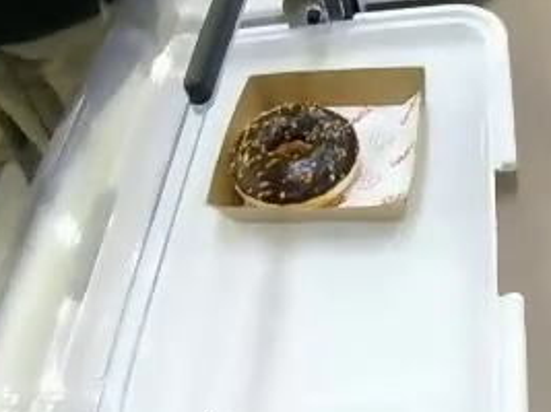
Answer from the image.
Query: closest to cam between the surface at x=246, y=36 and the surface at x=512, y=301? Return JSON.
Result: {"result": "surface at x=512, y=301"}
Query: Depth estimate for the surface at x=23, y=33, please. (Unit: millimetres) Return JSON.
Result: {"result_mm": 926}
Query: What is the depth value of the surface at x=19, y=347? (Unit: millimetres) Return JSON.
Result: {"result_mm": 298}
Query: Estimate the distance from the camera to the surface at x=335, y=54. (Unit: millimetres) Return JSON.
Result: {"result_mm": 603}
